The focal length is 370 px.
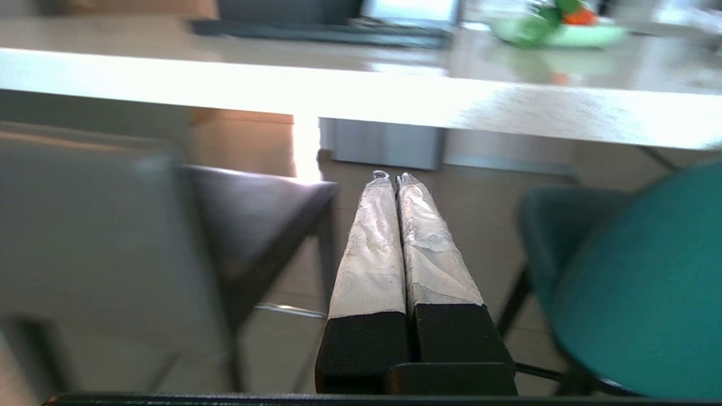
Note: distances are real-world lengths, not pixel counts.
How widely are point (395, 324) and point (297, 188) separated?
0.633 metres

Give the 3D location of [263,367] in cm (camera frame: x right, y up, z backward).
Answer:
(-28.0, -45.0, -100.6)

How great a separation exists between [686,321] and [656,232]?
0.300 feet

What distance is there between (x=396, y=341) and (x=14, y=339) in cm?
67.0

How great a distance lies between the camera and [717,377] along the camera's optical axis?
0.331 metres

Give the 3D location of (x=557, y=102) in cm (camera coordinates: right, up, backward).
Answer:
(13.9, 7.4, -25.9)

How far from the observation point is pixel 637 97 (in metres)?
0.246

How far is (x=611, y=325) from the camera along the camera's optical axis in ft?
1.182

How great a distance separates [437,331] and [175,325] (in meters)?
0.388

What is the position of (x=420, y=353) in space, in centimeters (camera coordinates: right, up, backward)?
(1.2, -3.0, -7.3)

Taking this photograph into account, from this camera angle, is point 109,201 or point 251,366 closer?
point 109,201

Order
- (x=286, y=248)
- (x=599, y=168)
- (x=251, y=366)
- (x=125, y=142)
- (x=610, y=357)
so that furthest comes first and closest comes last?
1. (x=599, y=168)
2. (x=251, y=366)
3. (x=286, y=248)
4. (x=610, y=357)
5. (x=125, y=142)

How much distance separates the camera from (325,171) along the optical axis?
2150 millimetres

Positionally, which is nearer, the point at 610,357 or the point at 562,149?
the point at 610,357

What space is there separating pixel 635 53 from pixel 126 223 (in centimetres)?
55.3

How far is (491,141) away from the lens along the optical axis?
2.119 metres

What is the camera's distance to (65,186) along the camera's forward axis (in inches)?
12.45

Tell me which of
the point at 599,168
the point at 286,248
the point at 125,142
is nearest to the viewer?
the point at 125,142

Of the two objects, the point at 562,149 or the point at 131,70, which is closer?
the point at 131,70

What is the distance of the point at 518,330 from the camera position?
1147 mm

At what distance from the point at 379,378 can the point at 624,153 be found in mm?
1792

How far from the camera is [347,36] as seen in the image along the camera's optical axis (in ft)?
1.362

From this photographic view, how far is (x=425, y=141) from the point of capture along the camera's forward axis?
6.865ft
